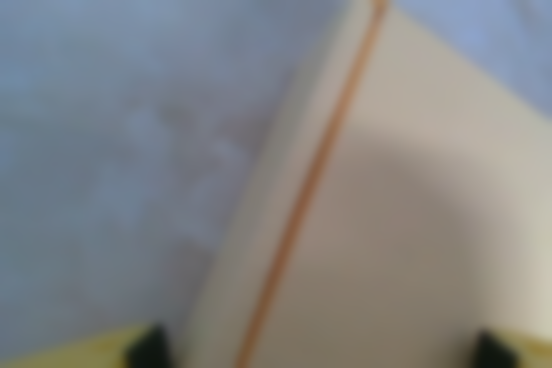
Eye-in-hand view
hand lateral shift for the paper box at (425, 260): Right by 2.4 cm
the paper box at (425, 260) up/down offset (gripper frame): Up by 2.0 cm
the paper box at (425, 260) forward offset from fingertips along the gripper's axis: 0.7 cm
